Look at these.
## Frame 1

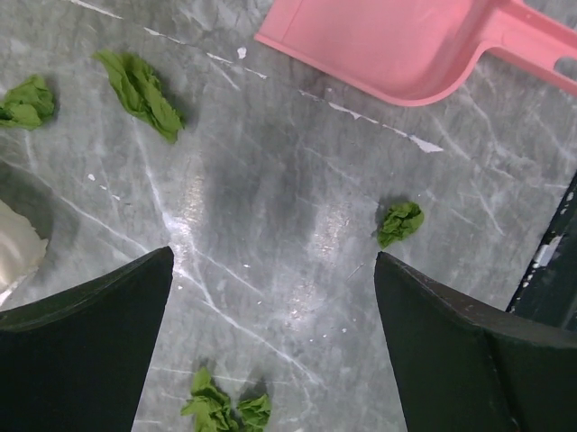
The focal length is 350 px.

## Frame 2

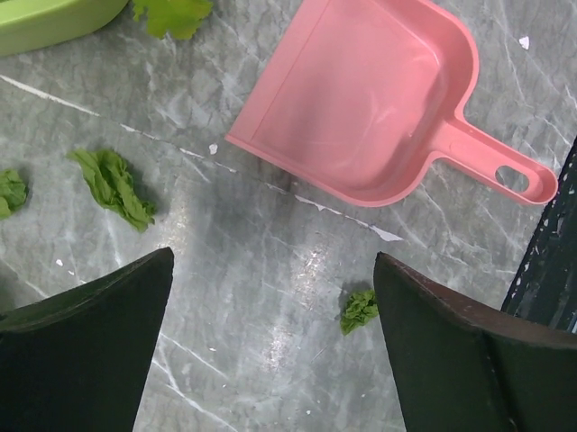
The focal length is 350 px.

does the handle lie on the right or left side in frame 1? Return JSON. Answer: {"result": "right"}
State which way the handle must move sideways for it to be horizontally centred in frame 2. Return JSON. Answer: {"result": "left"}
